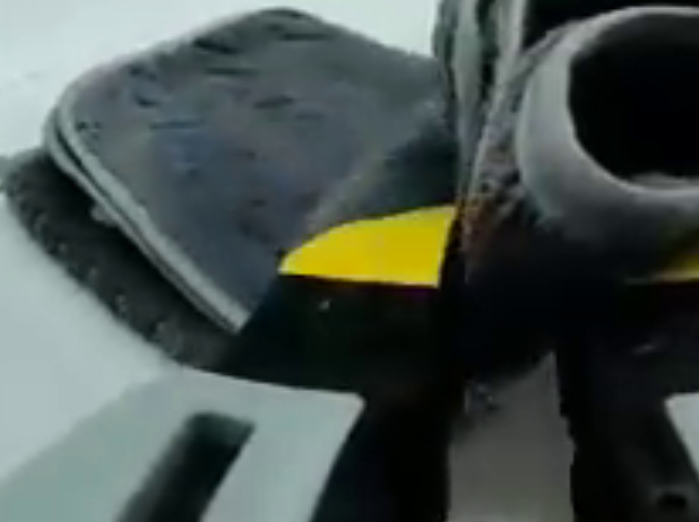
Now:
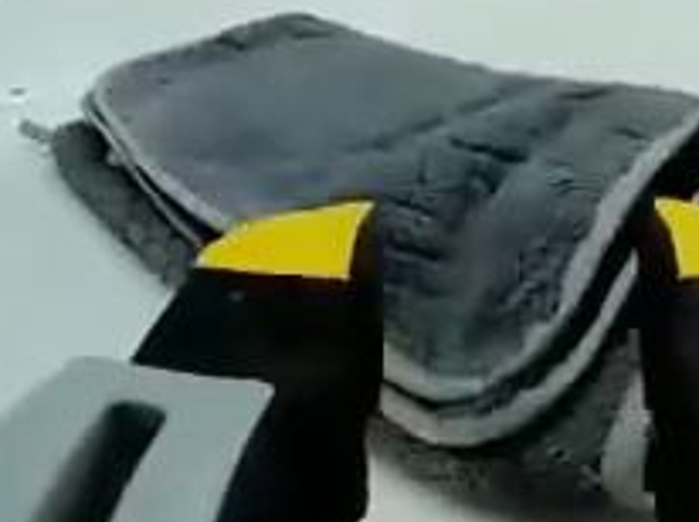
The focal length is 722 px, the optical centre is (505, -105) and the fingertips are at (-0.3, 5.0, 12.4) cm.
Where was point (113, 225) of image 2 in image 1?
[96, 289]
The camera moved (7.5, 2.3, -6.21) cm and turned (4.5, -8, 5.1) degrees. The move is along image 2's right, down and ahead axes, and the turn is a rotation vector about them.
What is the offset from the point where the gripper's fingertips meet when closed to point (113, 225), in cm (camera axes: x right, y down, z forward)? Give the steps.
In image 1: (96, 289)
Lens distortion: too large to triangulate
Estimated depth ≈ 24.0 cm
Right of the camera ≈ -16.0 cm
Down from the camera ≈ 13.5 cm
Offset = (right, down, depth) - fingertips = (-16.0, 13.5, 24.0) - (-0.3, 5.0, 12.4) = (-15.7, 8.5, 11.6) cm
Is that point where the fingertips would close? no
